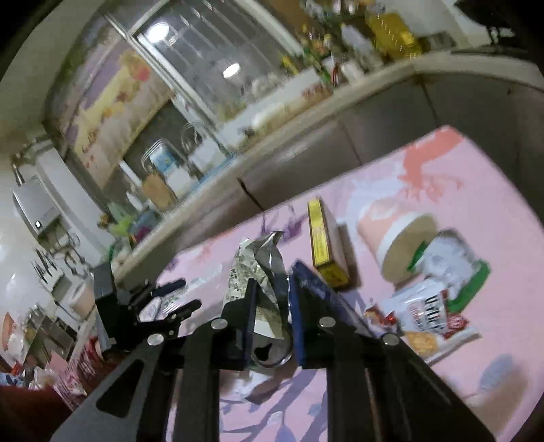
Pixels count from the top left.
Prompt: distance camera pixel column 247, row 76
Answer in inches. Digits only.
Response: 38.0

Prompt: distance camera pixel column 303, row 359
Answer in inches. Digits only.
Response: 2.4

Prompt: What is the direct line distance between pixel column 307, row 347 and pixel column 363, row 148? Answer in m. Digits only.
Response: 0.683

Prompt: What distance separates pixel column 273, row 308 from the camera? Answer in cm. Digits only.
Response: 11.9

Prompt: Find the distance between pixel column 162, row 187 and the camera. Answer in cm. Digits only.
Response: 120.6

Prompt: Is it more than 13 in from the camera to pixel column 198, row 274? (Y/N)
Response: Y.

